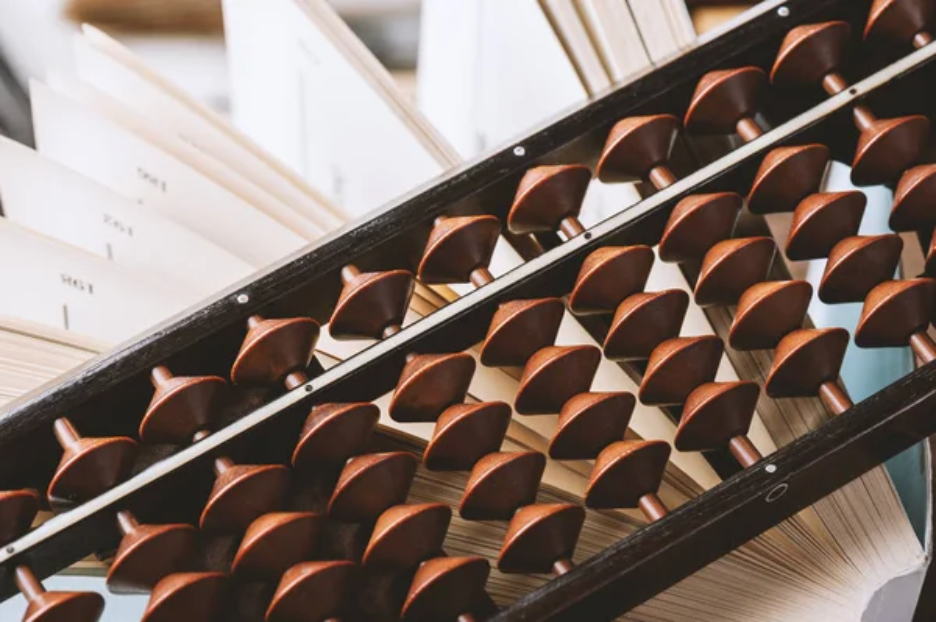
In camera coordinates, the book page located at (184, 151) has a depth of 441 mm.
